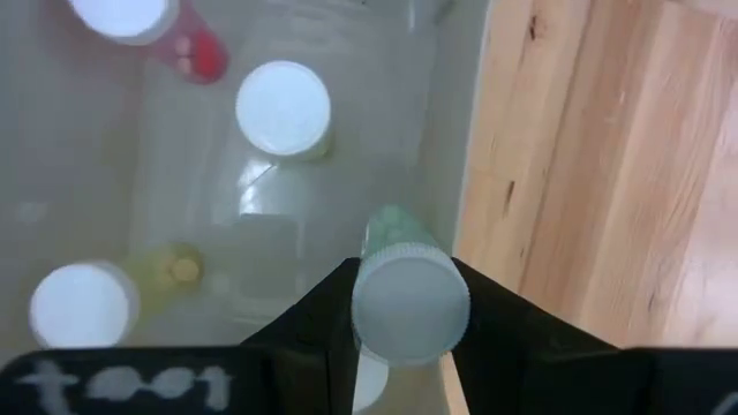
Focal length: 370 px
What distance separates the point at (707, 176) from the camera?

It's about 18.0 centimetres away.

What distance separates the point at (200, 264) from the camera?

It's about 16.6 centimetres away.

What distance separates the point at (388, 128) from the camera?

It's about 17.0 centimetres away.

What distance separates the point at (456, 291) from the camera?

It's about 8.1 centimetres away.

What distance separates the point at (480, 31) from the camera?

It's about 11.4 centimetres away.

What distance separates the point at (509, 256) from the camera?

It's about 17.7 centimetres away.

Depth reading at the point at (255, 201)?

Depth: 16.8 centimetres.

